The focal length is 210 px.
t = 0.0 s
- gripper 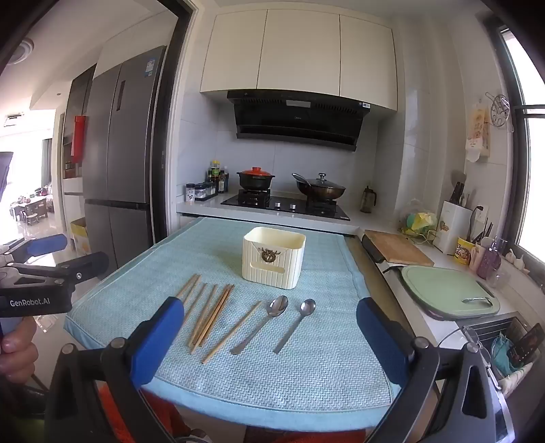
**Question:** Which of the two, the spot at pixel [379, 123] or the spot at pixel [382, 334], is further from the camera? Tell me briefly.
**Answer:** Probably the spot at pixel [379, 123].

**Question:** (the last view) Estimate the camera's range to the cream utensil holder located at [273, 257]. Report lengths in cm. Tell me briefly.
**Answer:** Maybe 54.2 cm.

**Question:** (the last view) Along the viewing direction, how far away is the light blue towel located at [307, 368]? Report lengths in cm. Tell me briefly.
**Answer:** About 32.2 cm from the camera.

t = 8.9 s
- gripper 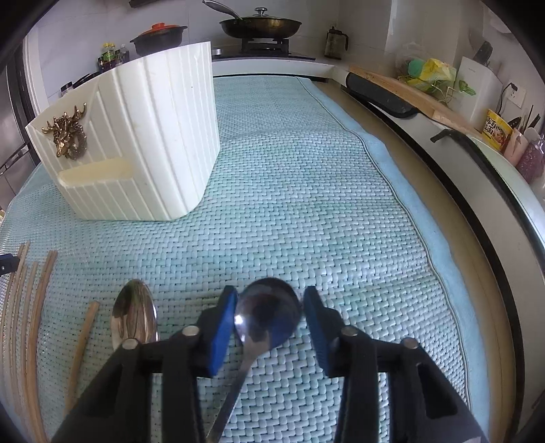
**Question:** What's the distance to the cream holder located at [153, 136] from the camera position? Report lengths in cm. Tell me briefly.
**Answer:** 9.8 cm, roughly.

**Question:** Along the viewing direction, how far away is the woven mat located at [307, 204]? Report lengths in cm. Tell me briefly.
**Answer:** Somewhere near 17.4 cm.

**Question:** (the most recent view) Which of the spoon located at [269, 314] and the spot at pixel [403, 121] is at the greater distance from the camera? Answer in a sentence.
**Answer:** The spot at pixel [403, 121] is further away.

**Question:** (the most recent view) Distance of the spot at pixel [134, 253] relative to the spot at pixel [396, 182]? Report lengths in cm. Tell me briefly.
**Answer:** ~27.0 cm

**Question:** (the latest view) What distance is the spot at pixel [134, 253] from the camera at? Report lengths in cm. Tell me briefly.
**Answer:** 13.8 cm from the camera.

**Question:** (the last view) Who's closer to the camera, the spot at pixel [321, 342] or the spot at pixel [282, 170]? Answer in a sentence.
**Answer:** It's the spot at pixel [321, 342].

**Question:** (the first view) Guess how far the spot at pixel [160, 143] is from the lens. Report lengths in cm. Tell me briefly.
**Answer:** Estimated at 95.4 cm.

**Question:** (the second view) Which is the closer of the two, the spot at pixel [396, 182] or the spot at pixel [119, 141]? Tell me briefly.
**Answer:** Should be the spot at pixel [119, 141].

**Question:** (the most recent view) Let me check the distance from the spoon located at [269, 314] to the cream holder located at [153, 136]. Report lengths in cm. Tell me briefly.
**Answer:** roughly 12.2 cm

